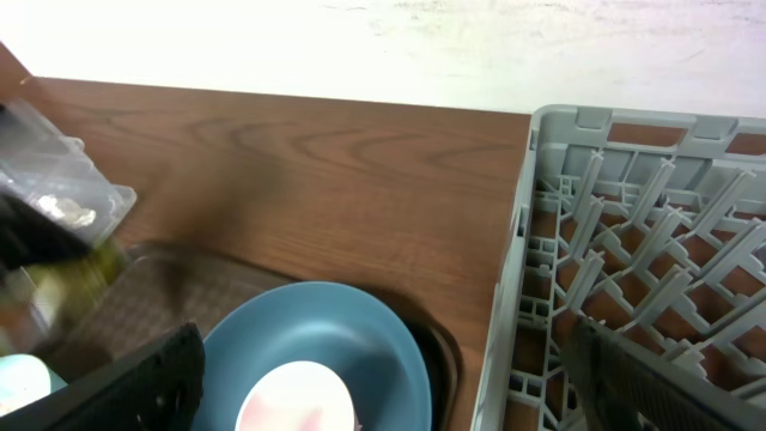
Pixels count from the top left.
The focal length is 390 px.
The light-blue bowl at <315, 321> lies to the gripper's left.
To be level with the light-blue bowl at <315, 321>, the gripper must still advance 20.8 centimeters.
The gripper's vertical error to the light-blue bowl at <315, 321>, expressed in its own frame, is 16.4 centimeters down.
